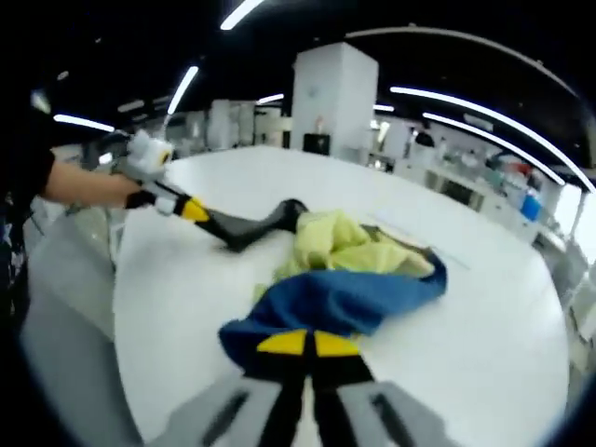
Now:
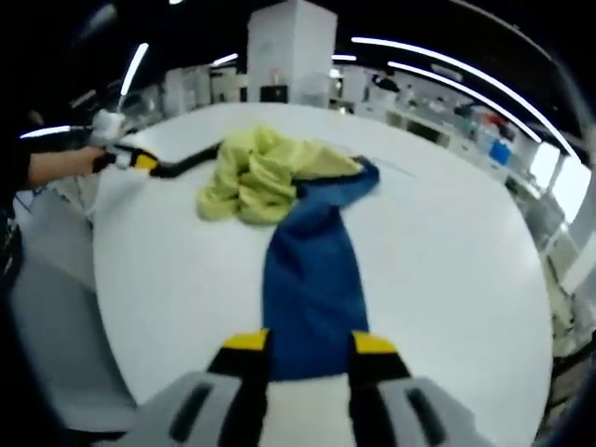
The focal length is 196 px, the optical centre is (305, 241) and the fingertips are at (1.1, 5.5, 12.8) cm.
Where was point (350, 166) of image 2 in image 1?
[425, 269]
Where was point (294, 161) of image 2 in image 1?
[381, 271]
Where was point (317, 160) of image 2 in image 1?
[399, 267]
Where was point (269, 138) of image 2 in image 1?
[346, 234]
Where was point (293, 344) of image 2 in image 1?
out of view
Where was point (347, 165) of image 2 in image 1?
[423, 269]
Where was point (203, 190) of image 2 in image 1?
[267, 277]
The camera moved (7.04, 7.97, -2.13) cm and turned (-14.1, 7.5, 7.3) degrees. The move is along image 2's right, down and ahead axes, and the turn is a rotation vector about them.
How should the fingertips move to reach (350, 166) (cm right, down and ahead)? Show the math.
In image 1: (425, 269)
Lens distortion: too large to triangulate
Depth by eye ≈ 29.7 cm
Right of the camera ≈ 7.3 cm
Down from the camera ≈ -12.4 cm
From the fingertips = (right, down, depth) - fingertips = (7.3, -12.4, 29.7) - (1.1, 5.5, 12.8) = (6.2, -17.9, 16.9) cm
Between the fingers? no
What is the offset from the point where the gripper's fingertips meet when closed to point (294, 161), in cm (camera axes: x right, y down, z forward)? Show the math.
In image 1: (381, 271)
Lens distortion: small
With the camera's turn undone = (381, 271) rotated by (14.1, -7.5, -7.3) degrees = (353, 214)
Disparity in x = 353 - 294 = 59 px
Pixels from centre = 353 - 305 = 48 px
Depth = (focal length × move right - pixels from centre × move ahead) / disparity = (196 × 7.04 - 48 × (-2.13)) / 59 = (1379.84 - (-102.24)) / 59 = 1482.08 / 59 = 25.1 cm
Right of the camera ≈ -1.5 cm
Down from the camera ≈ -11.0 cm
From the fingertips = (right, down, depth) - fingertips = (-1.5, -11.0, 25.1) - (1.1, 5.5, 12.8) = (-2.6, -16.5, 12.3) cm
Between the fingers? no
